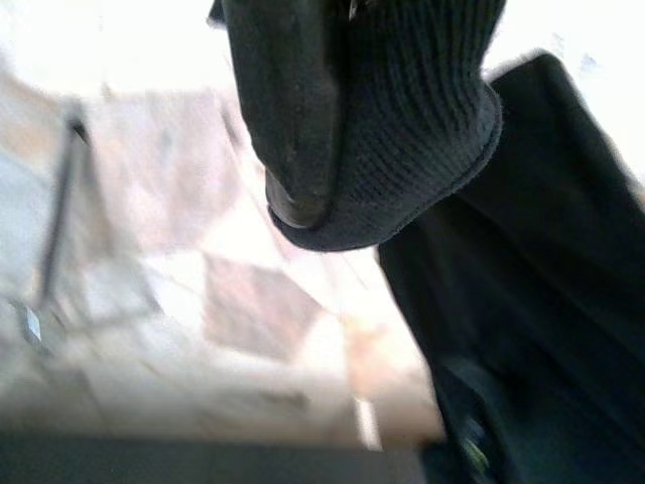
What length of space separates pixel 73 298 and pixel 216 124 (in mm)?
557

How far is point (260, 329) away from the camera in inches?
39.31

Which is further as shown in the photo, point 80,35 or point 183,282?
point 183,282

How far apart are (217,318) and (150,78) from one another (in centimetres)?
54.9

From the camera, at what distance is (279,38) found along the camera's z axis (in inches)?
2.69

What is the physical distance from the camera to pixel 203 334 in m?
0.994

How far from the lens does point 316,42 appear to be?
0.066 m

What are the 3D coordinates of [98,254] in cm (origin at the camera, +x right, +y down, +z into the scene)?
(-50.0, 2.1, 87.9)

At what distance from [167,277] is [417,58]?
36.81 inches

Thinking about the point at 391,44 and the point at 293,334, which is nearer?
the point at 391,44

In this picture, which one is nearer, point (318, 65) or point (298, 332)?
point (318, 65)

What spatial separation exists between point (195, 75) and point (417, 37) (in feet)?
2.368

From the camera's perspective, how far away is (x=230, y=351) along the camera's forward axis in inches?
40.30

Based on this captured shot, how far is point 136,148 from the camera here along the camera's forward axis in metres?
0.760

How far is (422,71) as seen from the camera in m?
0.070

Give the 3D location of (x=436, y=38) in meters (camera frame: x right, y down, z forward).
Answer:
(0.019, -0.034, 0.066)

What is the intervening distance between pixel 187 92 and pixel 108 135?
0.177 m

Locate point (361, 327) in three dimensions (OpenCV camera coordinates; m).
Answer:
(0.093, 0.205, 1.008)

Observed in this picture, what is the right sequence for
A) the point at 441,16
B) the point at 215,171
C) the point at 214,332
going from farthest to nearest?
the point at 214,332, the point at 215,171, the point at 441,16

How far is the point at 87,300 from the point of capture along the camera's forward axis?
93.3 cm

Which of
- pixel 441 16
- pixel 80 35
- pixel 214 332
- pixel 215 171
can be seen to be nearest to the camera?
pixel 441 16

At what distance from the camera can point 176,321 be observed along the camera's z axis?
3.190 feet

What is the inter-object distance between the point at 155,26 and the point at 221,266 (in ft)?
1.595
